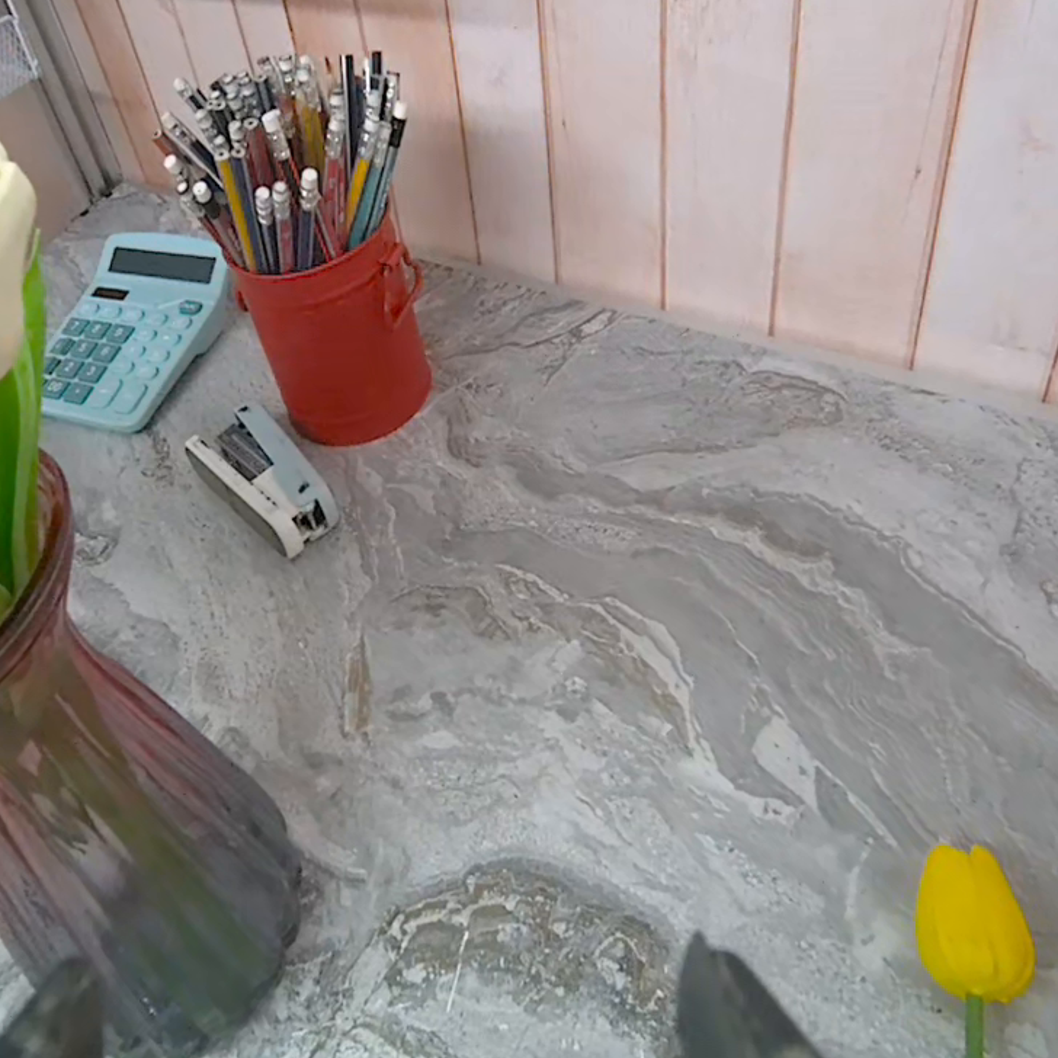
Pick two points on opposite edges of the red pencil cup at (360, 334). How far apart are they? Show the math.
Real span ≈ 8.6 cm
Endpoints: (271, 369), (414, 314)
Span in the image = sqrt((414 - 271)^2 + (369 - 314)^2) = 153 px
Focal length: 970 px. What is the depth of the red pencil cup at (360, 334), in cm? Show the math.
Depth = focal length * real span / span in the image = 970 * 8.6 / 153 = 54.5 cm
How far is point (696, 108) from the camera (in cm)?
53.3
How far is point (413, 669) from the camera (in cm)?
46.1
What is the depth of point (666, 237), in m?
0.595
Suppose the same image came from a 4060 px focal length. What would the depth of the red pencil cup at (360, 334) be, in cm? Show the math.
Depth = focal length * real span / span in the image = 4060 * 8.6 / 153 = 228.2 cm
